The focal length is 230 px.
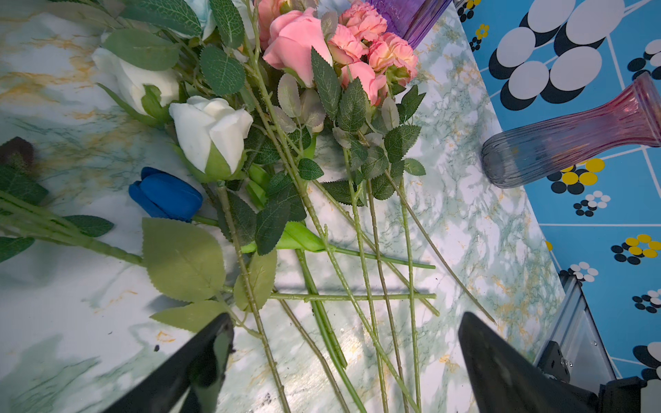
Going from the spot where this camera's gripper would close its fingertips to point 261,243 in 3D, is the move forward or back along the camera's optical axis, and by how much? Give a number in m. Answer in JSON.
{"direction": "forward", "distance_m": 0.090}

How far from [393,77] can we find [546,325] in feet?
1.752

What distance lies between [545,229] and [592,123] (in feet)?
1.168

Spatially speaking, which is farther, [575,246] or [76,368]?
[575,246]

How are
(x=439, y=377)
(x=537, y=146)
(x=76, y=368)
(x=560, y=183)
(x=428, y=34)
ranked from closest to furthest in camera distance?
(x=76, y=368) < (x=439, y=377) < (x=537, y=146) < (x=428, y=34) < (x=560, y=183)

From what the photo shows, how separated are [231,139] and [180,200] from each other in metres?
0.057

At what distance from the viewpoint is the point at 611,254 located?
51.7 centimetres

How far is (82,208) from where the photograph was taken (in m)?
0.163

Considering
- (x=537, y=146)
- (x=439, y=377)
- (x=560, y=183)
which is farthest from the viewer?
(x=560, y=183)

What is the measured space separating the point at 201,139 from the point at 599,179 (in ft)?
2.431

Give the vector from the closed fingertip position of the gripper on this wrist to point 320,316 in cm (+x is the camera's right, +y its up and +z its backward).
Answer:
(-2.1, -6.4, -13.6)

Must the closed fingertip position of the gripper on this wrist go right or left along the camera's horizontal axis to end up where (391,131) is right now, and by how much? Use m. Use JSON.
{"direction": "right", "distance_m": 0.051}

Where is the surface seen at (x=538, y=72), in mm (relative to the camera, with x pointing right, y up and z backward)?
(459, 265, -537)

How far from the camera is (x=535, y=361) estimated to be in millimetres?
407

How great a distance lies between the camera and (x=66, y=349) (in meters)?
0.148

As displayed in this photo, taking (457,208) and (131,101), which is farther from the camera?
(457,208)

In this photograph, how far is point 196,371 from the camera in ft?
0.248

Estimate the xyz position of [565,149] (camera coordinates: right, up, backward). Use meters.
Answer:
(0.354, 0.066, -0.366)

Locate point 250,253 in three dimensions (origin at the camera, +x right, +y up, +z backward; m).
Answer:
(-0.081, -0.049, -0.204)

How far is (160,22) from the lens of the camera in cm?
15.3

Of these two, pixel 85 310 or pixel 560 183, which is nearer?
pixel 85 310

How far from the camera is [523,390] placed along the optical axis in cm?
6.3

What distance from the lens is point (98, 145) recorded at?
6.89 inches

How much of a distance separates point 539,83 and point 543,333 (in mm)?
510

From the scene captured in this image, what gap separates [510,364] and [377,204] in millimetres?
241

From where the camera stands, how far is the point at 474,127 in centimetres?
48.3

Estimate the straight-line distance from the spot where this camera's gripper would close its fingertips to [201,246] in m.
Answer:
0.135
